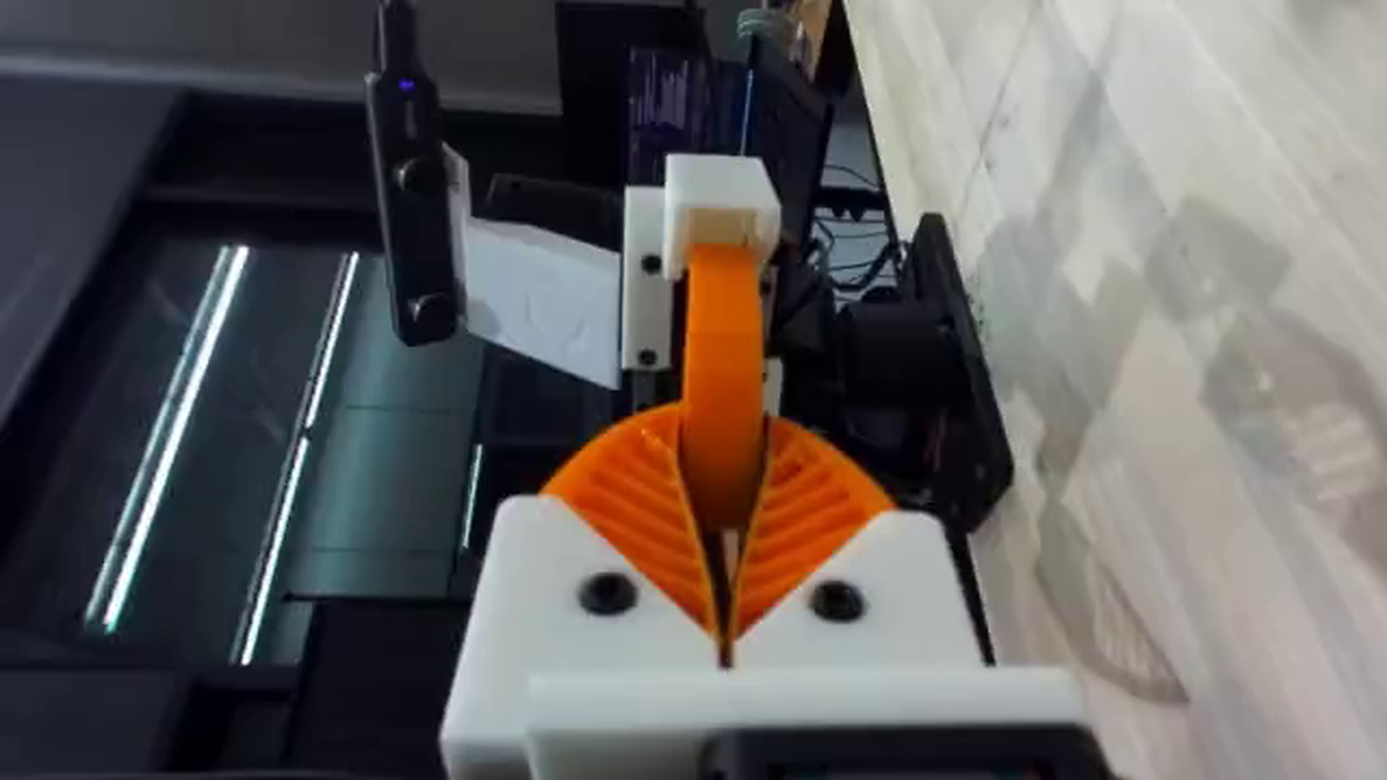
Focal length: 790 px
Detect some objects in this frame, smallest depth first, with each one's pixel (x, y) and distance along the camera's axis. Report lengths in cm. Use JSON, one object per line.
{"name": "black computer monitor", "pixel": [789, 120], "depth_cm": 101.0}
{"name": "black computer monitor", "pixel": [597, 42], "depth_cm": 188.3}

